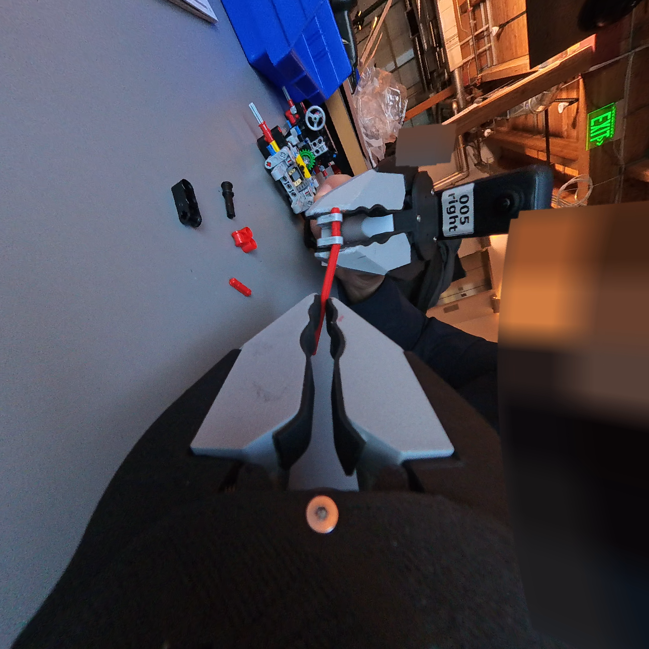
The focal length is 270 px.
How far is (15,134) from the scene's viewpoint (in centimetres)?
8.7

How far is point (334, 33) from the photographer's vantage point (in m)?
0.425

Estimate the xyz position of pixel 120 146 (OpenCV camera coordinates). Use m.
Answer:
(-0.090, -0.079, 0.120)

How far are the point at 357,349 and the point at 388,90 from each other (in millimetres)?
990

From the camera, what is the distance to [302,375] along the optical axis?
0.277ft

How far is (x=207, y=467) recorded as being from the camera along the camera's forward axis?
6.1 cm

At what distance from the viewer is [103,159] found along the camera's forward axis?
0.112 m

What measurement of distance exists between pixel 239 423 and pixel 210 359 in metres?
0.067

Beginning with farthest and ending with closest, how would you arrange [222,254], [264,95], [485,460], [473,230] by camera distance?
1. [264,95]
2. [473,230]
3. [222,254]
4. [485,460]

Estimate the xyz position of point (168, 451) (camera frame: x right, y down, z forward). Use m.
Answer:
(-0.037, 0.030, 0.064)

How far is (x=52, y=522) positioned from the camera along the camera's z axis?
6.8 centimetres

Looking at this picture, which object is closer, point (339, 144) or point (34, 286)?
point (34, 286)

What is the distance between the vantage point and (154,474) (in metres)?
0.060

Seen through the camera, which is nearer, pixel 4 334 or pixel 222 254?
pixel 4 334

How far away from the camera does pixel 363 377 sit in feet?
0.277

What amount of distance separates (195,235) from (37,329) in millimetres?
86

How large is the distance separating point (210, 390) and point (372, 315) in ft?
0.991

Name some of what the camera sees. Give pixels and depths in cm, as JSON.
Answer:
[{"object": "grey table", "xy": [88, 281], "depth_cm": 9.2}, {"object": "blue bin", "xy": [291, 45], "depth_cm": 28.9}, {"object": "partly built model", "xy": [298, 165], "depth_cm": 27.8}, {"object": "black pin", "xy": [228, 199], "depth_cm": 17.7}, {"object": "black link", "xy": [186, 201], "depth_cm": 13.7}, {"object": "short red pin", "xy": [240, 286], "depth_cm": 16.1}]
